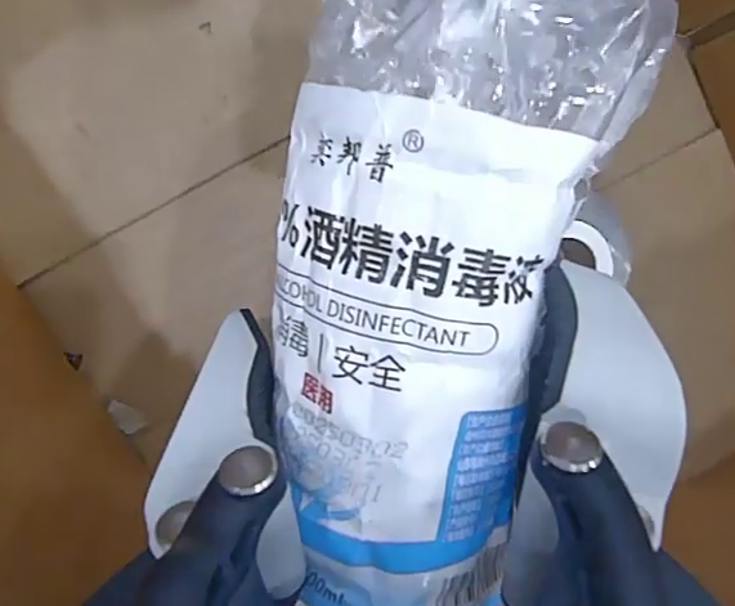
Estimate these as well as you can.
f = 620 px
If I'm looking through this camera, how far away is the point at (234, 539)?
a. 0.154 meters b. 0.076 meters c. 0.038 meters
b. 0.076 meters

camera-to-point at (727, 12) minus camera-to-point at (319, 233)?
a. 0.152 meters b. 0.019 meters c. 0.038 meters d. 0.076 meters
d. 0.076 meters

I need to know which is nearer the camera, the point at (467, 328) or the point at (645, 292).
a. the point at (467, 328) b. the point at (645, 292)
a. the point at (467, 328)

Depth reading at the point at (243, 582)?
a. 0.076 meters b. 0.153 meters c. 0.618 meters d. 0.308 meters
a. 0.076 meters

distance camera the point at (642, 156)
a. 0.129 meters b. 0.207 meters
b. 0.207 meters

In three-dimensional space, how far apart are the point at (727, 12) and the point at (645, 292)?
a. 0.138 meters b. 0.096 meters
b. 0.096 meters

